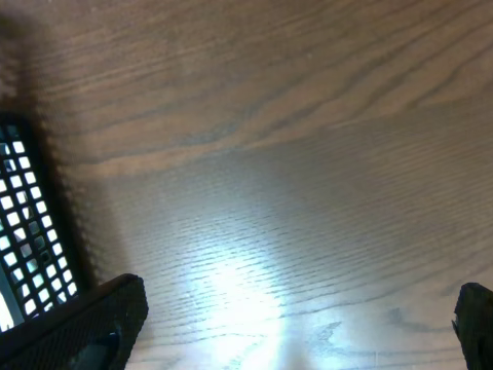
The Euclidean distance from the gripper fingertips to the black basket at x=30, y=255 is 24.3 cm.
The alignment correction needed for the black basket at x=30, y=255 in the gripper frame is 19.5 cm left and 7.6 cm down.
